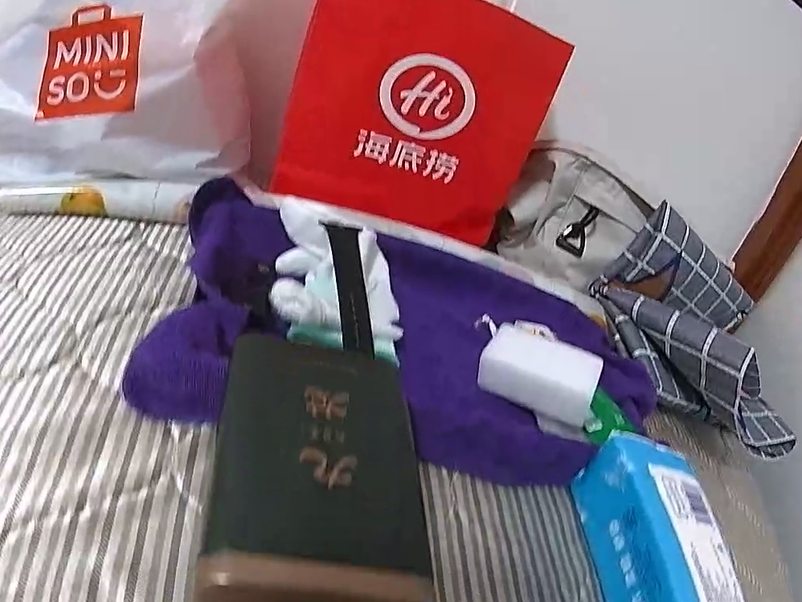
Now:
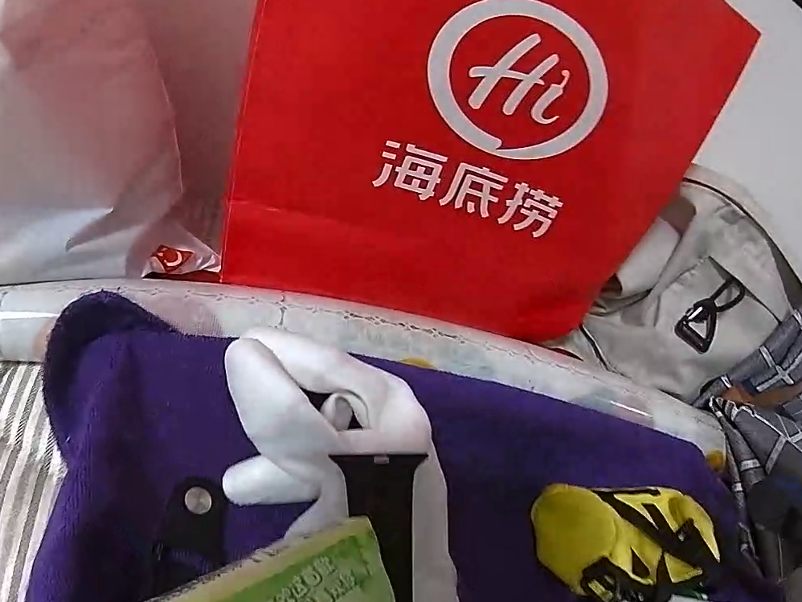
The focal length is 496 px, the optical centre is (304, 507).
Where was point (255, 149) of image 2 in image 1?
[293, 134]
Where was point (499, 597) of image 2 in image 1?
[425, 332]
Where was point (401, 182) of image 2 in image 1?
[368, 153]
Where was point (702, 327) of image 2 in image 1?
[577, 241]
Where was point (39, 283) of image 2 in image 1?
[180, 181]
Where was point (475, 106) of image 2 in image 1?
[404, 111]
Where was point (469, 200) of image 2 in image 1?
[405, 162]
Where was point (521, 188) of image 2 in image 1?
[434, 154]
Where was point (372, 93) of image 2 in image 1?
[352, 107]
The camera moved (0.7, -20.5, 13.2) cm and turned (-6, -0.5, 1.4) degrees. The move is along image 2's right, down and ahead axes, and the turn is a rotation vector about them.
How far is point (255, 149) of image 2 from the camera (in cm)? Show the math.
Same point in image 1: (293, 134)
Lens distortion: too large to triangulate
Estimated depth ≈ 18.1 cm
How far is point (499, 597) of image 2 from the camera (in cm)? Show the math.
Same point in image 1: (425, 332)
Lens distortion: too large to triangulate
Estimated depth ≈ 19.5 cm
